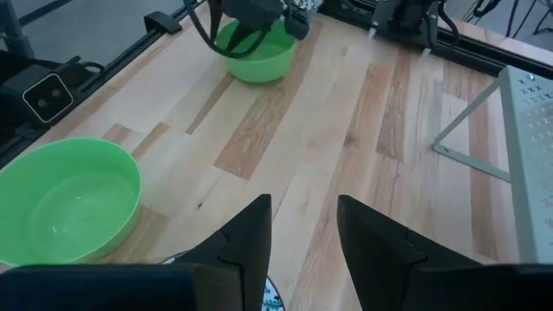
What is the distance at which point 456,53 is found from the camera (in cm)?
52.5

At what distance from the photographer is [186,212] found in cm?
28.9

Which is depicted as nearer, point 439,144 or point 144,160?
point 144,160

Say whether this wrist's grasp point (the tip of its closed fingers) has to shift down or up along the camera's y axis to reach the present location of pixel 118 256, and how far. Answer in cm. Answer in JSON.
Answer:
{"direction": "down", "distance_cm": 7.2}

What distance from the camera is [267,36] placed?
0.436 meters

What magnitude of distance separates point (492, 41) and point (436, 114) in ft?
1.010

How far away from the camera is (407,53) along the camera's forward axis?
1.708 feet

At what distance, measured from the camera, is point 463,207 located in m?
0.347

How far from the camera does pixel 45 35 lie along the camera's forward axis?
1356mm

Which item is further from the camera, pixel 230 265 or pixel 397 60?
pixel 397 60

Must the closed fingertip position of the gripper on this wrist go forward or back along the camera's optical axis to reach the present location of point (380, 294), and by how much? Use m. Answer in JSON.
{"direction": "back", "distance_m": 0.038}

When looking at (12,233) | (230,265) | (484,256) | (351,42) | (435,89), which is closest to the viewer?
(230,265)

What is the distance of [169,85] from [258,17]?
0.163m

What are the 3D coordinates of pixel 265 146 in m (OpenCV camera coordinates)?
(-0.013, -0.015, 0.352)

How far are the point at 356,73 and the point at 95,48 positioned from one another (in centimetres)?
141.2

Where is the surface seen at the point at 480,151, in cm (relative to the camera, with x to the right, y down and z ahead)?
(30.0, -0.9, 40.8)

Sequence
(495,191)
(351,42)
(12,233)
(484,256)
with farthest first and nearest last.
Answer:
(351,42)
(495,191)
(484,256)
(12,233)

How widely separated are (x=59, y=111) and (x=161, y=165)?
134mm

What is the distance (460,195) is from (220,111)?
0.329 m

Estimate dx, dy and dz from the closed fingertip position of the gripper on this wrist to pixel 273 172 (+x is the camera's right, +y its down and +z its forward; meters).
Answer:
(-0.014, -0.002, 0.224)

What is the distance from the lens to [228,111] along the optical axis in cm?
37.6

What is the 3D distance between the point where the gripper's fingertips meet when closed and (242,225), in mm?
38

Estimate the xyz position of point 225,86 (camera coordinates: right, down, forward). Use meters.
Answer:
(-0.073, -0.102, 0.399)

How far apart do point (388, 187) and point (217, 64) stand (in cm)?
30.0

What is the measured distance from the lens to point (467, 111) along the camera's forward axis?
13.35 inches

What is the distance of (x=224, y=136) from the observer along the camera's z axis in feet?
1.151
